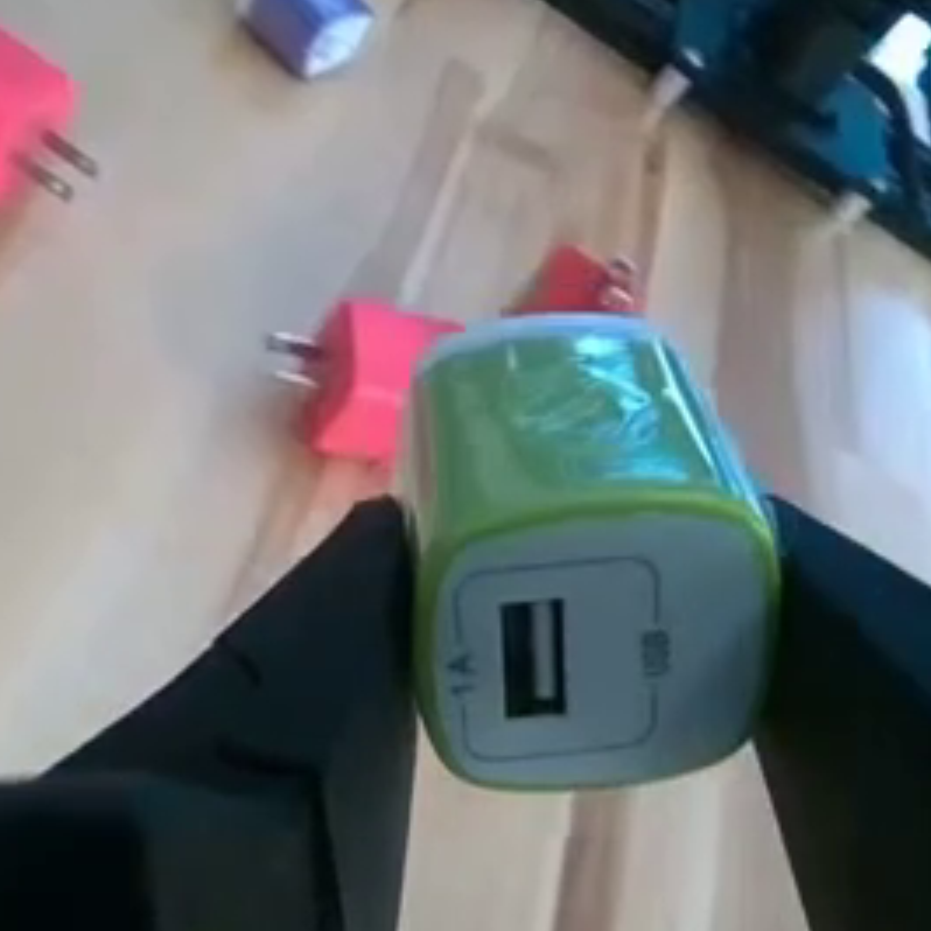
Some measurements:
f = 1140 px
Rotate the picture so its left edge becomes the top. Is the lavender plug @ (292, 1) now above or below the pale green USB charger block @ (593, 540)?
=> above
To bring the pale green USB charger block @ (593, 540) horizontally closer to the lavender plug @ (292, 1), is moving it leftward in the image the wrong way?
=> no
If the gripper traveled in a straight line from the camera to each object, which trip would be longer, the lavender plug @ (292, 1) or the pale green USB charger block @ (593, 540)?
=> the lavender plug
